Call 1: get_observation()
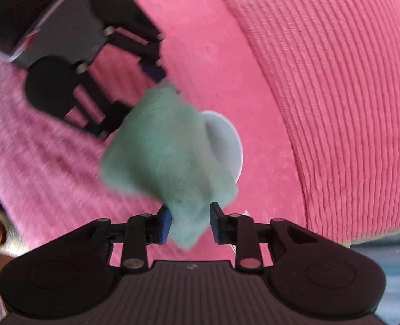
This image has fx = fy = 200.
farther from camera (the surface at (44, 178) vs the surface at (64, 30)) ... surface at (44, 178)
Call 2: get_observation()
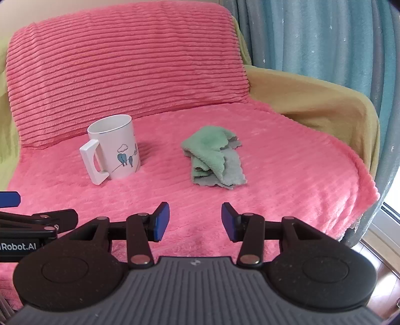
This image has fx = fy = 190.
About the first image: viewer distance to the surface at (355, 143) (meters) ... 0.351
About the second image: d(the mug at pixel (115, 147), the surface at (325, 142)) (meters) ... 0.497
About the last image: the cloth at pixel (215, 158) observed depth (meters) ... 0.299
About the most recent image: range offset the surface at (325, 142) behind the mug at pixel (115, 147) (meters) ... 0.128
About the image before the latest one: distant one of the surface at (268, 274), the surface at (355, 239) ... surface at (355, 239)
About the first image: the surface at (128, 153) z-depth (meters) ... 0.137
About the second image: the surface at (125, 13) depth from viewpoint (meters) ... 0.420
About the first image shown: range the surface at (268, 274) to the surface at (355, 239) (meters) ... 0.677
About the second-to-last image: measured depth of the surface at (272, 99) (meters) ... 0.415
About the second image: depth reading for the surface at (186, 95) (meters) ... 0.592
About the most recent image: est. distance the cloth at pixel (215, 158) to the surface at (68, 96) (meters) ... 0.466
